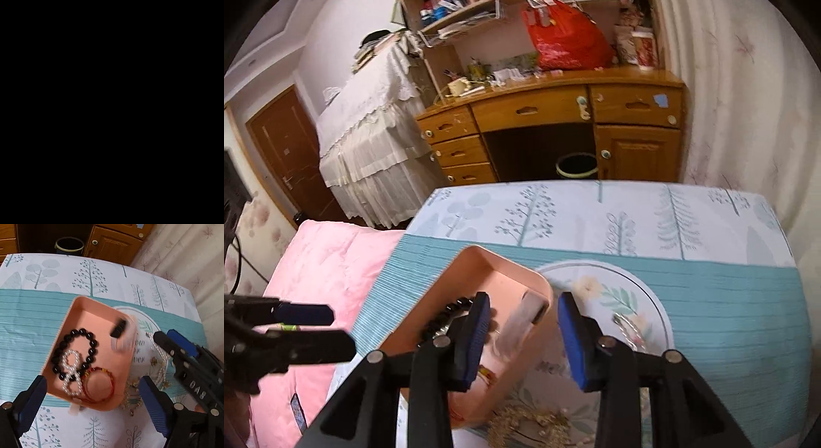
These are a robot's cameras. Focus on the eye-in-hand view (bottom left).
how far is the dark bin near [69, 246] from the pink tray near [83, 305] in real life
1.037 meters.
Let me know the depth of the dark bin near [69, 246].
0.970 meters.
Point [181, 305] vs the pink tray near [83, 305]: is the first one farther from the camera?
Yes.
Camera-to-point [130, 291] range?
0.354 meters.
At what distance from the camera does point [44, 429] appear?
0.179 meters.
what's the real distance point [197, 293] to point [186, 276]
0.110 meters.
